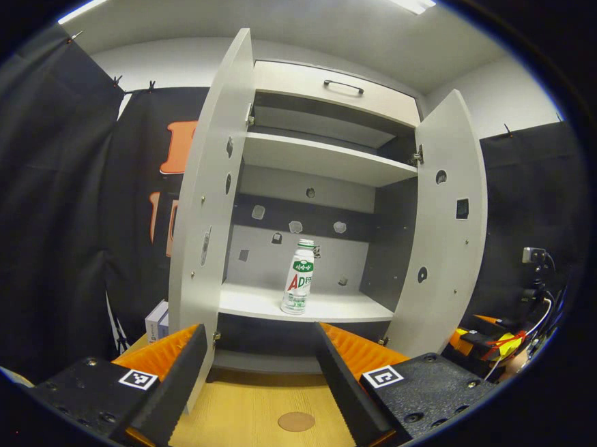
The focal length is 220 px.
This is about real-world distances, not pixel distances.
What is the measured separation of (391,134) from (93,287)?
1315mm

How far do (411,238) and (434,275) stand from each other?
153 mm

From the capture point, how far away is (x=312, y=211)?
29.51 inches

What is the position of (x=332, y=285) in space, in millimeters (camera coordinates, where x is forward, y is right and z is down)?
(765, 131, 257)

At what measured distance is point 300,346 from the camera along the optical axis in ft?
1.951

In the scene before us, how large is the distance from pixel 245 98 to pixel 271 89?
192 millimetres

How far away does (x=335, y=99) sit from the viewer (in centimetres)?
50.2

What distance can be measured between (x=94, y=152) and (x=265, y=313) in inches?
38.52

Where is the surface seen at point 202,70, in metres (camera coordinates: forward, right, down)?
(0.873, -0.496, -1.018)

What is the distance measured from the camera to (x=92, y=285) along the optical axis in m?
0.560

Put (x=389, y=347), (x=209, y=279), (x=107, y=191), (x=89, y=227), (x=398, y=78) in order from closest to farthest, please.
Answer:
(x=209, y=279)
(x=389, y=347)
(x=89, y=227)
(x=107, y=191)
(x=398, y=78)

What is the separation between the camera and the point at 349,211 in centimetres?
77.3

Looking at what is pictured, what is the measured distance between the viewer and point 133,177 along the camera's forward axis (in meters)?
0.740

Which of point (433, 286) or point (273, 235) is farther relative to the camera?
point (273, 235)

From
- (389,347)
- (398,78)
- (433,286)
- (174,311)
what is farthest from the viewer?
(398,78)

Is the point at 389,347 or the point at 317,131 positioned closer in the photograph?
the point at 389,347

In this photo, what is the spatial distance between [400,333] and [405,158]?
549 mm

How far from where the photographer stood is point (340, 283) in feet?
2.527

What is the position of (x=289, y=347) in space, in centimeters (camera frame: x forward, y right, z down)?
(57.8, -1.0, 43.8)

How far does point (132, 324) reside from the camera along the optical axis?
69.2cm

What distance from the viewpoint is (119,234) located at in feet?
2.271

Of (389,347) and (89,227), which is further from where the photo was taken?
(89,227)

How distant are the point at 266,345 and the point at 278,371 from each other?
12.5 cm
